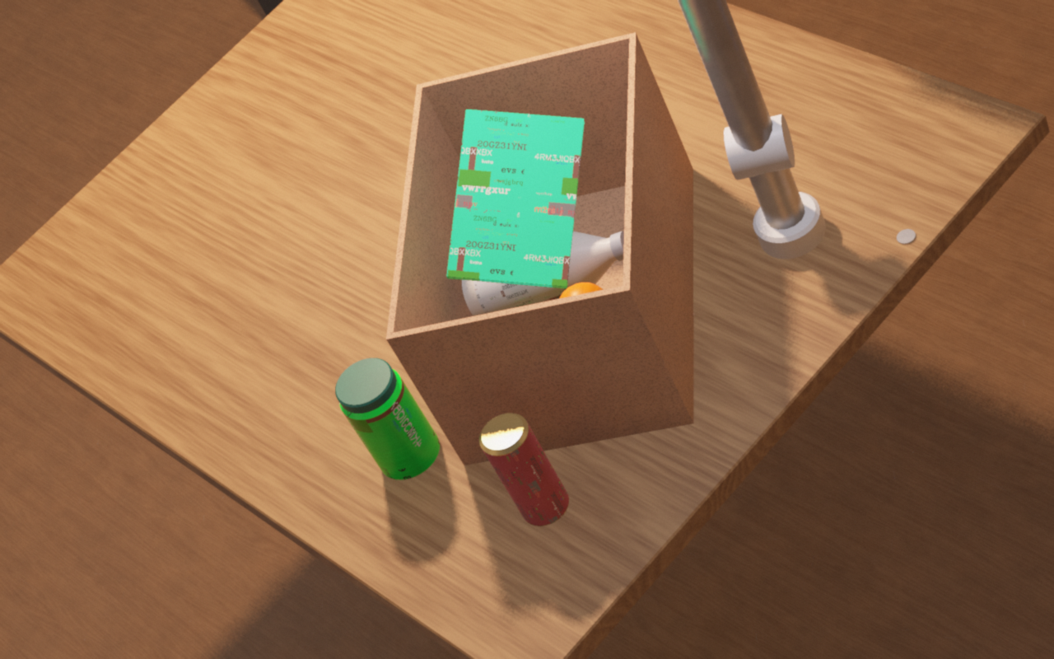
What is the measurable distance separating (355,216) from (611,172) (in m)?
0.350

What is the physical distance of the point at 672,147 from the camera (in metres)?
2.436

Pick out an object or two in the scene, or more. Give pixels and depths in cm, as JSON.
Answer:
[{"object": "book", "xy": [515, 198], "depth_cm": 231.8}, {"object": "coin", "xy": [906, 236], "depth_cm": 233.7}]

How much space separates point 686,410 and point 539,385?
0.515 ft

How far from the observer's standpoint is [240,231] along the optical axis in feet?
8.978

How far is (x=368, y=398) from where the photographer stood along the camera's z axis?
2271 mm

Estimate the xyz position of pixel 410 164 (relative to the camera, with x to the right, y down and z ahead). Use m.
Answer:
(-0.127, -0.180, 2.359)

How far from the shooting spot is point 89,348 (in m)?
2.694

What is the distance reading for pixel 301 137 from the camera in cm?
281.7

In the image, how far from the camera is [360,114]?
2.806 m

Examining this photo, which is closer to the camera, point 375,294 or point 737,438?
point 737,438

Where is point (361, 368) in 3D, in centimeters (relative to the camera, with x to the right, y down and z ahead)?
(-17.6, 4.2, 230.3)

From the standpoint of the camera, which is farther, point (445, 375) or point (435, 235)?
point (435, 235)

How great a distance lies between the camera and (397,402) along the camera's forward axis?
228.6 centimetres

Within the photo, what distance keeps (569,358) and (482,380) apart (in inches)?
3.86

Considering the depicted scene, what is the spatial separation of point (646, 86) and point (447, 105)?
238 millimetres

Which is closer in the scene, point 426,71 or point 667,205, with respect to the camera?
point 667,205

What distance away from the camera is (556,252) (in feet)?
7.549
